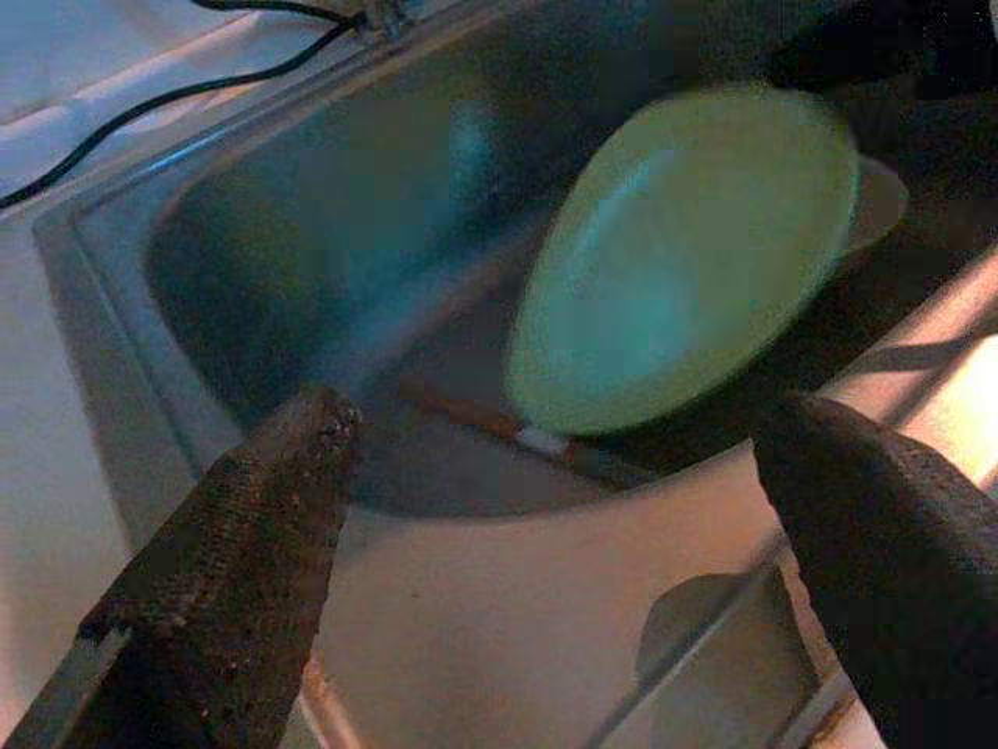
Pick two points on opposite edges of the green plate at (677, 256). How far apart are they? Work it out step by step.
Real size ~ 22.6 cm
Opposite edges: (539, 425), (809, 97)
Size in pixels = sqrt((809 - 539)**2 + (425 - 97)**2) = 425 px
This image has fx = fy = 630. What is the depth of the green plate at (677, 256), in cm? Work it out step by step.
Depth = focal length * real size / size in pixels = 630 * 22.6 / 425 = 33.5 cm
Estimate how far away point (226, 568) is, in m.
0.063
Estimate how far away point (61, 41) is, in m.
0.365
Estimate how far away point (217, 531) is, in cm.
6.7
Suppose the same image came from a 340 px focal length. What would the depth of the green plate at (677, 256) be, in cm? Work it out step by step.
Depth = focal length * real size / size in pixels = 340 * 22.6 / 425 = 18.1 cm
